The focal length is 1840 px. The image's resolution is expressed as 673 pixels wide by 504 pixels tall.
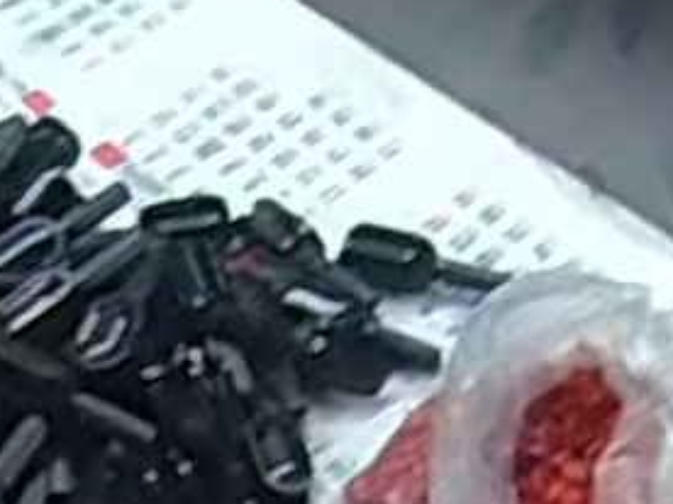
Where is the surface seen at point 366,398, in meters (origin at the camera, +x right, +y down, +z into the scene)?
(0.007, 0.035, 0.438)

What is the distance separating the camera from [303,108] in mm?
504

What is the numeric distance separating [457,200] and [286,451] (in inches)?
3.70

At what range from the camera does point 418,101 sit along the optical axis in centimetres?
49.8

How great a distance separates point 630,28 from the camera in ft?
1.72

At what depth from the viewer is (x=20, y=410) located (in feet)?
1.30

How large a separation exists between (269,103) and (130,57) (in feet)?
0.14

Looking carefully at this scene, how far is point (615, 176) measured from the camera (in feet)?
1.60

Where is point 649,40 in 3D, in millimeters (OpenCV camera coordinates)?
(89, -60, 523)

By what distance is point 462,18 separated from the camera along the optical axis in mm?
532

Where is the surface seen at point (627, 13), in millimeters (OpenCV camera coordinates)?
(84, -69, 528)

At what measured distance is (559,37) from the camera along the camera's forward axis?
524mm

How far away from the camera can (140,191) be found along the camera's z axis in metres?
0.49

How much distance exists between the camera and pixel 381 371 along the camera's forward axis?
0.44m

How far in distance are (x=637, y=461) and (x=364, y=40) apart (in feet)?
0.59
